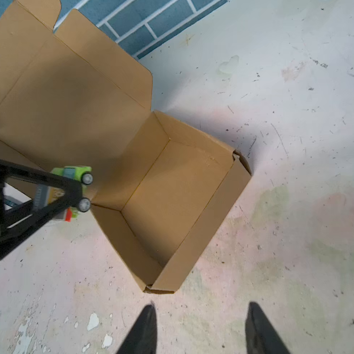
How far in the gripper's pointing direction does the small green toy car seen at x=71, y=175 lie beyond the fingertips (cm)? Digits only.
13.6
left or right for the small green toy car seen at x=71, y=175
left
